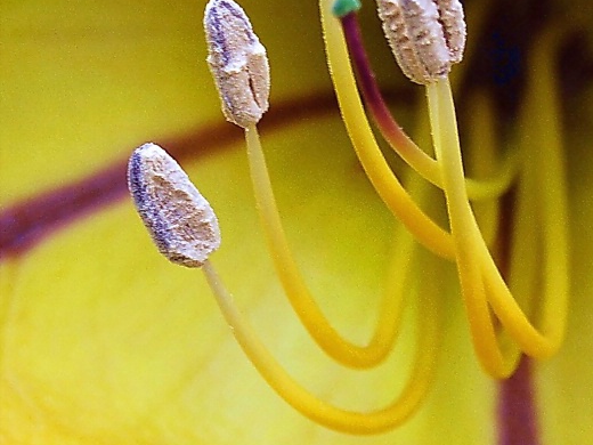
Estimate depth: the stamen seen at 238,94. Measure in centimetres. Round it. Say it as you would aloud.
Fourteen centimetres
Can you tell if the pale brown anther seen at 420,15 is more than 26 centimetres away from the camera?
No
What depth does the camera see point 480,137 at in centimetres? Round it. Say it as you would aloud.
Seventeen centimetres
